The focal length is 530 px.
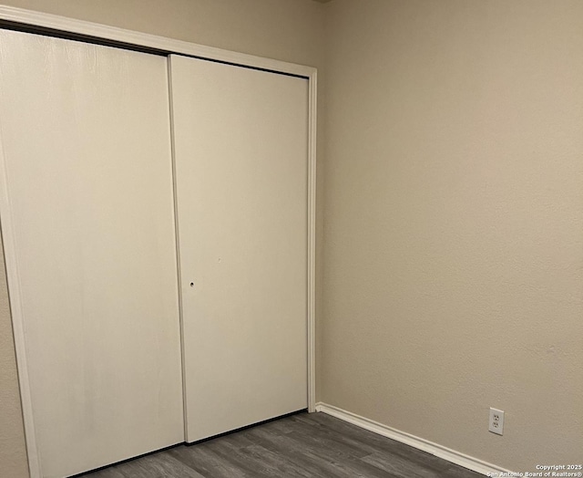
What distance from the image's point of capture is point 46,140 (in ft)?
7.30

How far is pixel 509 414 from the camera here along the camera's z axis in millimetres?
2359

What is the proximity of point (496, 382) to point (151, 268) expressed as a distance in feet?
5.56

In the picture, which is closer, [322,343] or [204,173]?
[204,173]

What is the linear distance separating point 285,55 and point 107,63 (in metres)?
0.99

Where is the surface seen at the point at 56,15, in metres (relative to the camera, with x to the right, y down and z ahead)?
(-0.96, -0.92, 2.16)

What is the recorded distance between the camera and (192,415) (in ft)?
8.94

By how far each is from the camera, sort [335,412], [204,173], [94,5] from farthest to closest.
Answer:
[335,412], [204,173], [94,5]

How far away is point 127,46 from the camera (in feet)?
7.85

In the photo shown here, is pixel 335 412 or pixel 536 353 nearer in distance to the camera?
pixel 536 353

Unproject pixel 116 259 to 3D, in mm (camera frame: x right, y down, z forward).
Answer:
(-813, 95, 2441)

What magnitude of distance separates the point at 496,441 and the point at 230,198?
68.5 inches

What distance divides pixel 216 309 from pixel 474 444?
1.42 meters

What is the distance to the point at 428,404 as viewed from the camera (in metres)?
2.68

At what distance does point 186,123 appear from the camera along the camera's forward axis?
2.57m

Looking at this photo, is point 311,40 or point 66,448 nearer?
point 66,448

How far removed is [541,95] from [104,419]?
2407mm

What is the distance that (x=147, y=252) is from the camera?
253 cm

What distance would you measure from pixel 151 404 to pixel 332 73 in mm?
2046

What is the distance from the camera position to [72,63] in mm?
2262

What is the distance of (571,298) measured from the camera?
214cm

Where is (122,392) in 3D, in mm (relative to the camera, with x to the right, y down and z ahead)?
(-805, 731, 2508)

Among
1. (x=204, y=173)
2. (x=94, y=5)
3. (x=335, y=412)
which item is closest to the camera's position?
(x=94, y=5)
